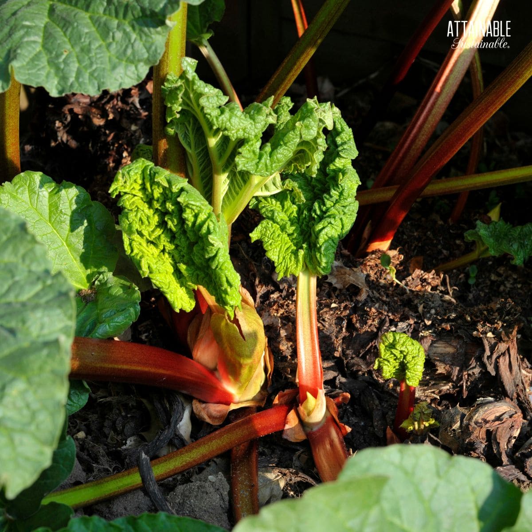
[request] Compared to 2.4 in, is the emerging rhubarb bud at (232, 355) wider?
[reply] no
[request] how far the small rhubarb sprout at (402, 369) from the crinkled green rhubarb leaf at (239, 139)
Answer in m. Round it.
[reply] around 0.16 m
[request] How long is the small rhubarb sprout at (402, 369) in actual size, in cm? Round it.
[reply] around 6 cm
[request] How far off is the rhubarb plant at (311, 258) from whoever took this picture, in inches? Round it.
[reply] around 22 in
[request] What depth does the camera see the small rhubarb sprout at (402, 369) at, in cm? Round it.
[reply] around 52 cm
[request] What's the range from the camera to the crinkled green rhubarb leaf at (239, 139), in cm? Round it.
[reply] around 51 cm
